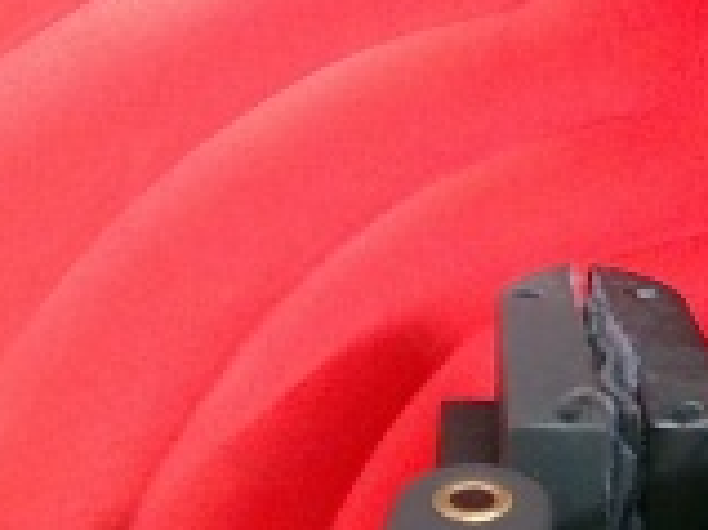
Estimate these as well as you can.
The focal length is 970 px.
Q: The surface at [131, 523] further away than the surface at [300, 15]? Return a boolean.
A: false
Q: Please tell me the depth of the red wavy lid at [100, 247] as seen from the camera. Give it in cm. Round it. Digits only.
A: 10
Q: What's the camera depth reading for the surface at [309, 269], in cm? Round it. Digits only.
A: 11
Q: Let me know the depth of the surface at [349, 478]. Give it in cm. Round it. Digits only.
A: 10
Q: Report the point-to-point distance between the surface at [2, 55] and the surface at [305, 469]. Give it in cm. Round it. Digits only.
A: 5
Q: Depth reading at the surface at [305, 469], in cm? Round it. Digits only.
A: 10
